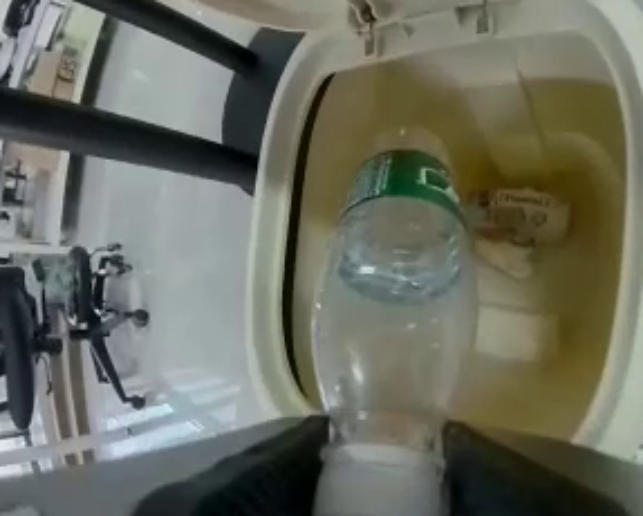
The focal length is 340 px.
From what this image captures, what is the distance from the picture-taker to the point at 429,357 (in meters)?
0.092

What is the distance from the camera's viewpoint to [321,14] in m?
0.152

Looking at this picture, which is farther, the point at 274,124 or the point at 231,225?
the point at 231,225

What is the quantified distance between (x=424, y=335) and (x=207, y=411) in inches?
38.42

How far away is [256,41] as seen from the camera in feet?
2.626

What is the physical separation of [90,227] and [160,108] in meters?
0.870

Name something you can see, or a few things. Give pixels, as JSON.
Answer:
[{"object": "bottle", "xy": [393, 310]}]

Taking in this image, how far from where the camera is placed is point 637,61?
75 millimetres

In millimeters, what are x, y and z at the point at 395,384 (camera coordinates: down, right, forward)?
(37, 21, 92)

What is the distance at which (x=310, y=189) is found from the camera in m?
0.202

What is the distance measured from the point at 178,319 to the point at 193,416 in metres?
0.290

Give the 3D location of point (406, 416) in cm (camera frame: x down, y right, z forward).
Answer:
(4.5, 2.3, 8.8)

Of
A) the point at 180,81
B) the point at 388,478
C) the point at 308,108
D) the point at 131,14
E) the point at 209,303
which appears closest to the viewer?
the point at 388,478

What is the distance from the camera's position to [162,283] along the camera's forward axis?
41.94 inches

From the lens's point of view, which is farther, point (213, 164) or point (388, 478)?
point (213, 164)

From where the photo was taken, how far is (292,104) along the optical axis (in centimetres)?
18.6

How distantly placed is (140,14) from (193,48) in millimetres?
147

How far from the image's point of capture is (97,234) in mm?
1565
